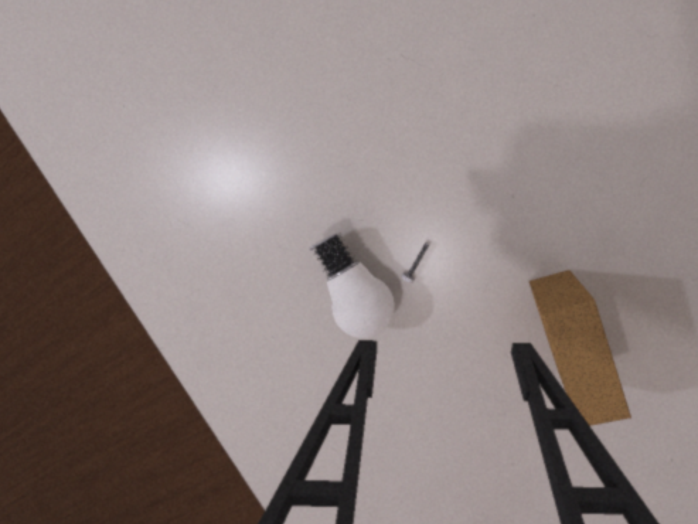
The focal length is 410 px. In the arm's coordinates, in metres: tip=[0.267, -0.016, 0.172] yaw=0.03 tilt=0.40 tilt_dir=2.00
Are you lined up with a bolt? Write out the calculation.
Bolt: at (414, 266)
Spot straight below the gripper: (465, 245)
Offset right in the image ≈ -0.034 m
Offset up in the image ≈ -0.015 m
Image right, in the arm's axes = (cos(yaw), sin(yaw)) = (cos(0.03), sin(0.03)) = (1.000, 0.030)
Image up, in the arm's axes = (-sin(yaw), cos(yaw)) = (-0.030, 1.000)
Move = offset right * image right + offset up * image up = -0.034 * (1.000, 0.030) + (-0.015) * (-0.030, 1.000) = (-0.034, -0.016) m
New position = tip + move = (0.267, -0.016) + (-0.034, -0.016) = (0.233, -0.032) m
Length of the move = sqrt((-0.034)^2 + (-0.016)^2) = 0.038 m
Lined up (within 0.02 m)? 0.038 >= 0.02, so no
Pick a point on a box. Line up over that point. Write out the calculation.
Box: at (579, 347)
Spot straight below the gripper: (465, 245)
Offset right in the image ≈ 0.064 m
Offset up in the image ≈ -0.039 m
Image right, in the arm's axes = (cos(yaw), sin(yaw)) = (cos(0.03), sin(0.03)) = (1.000, 0.030)
Image up, in the arm's axes = (-sin(yaw), cos(yaw)) = (-0.030, 1.000)
Move = offset right * image right + offset up * image up = 0.064 * (1.000, 0.030) + (-0.039) * (-0.030, 1.000) = (0.065, -0.037) m
New position = tip + move = (0.267, -0.016) + (0.065, -0.037) = (0.332, -0.053) m
Length of the move = sqrt(0.065^2 + (-0.037)^2) = 0.075 m
Lined up already (within 0.02 m)? 0.075 >= 0.02, so no
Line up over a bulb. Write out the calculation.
Bulb: at (354, 291)
Spot straight below the gripper: (465, 245)
Offset right in the image ≈ -0.068 m
Offset up in the image ≈ -0.025 m
Image right, in the arm's axes = (cos(yaw), sin(yaw)) = (cos(0.03), sin(0.03)) = (1.000, 0.030)
Image up, in the arm's axes = (-sin(yaw), cos(yaw)) = (-0.030, 1.000)
Move = offset right * image right + offset up * image up = -0.068 * (1.000, 0.030) + (-0.025) * (-0.030, 1.000) = (-0.067, -0.027) m
New position = tip + move = (0.267, -0.016) + (-0.067, -0.027) = (0.200, -0.043) m
Length of the move = sqrt((-0.067)^2 + (-0.027)^2) = 0.072 m
Lined up already (within 0.02 m)? 0.072 >= 0.02, so no
